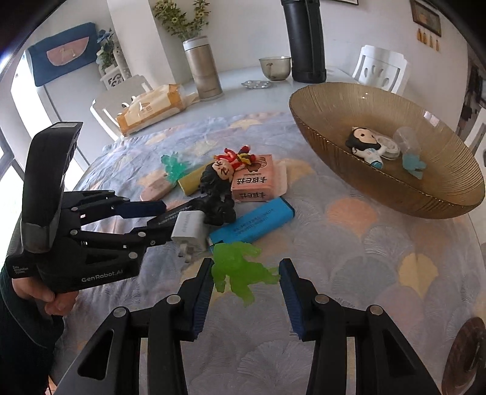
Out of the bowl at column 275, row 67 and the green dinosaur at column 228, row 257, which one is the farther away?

bowl

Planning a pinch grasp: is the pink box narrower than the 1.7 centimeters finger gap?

No

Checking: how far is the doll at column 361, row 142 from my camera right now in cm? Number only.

17.7

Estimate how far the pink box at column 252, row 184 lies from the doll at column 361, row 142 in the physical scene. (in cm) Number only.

14.2

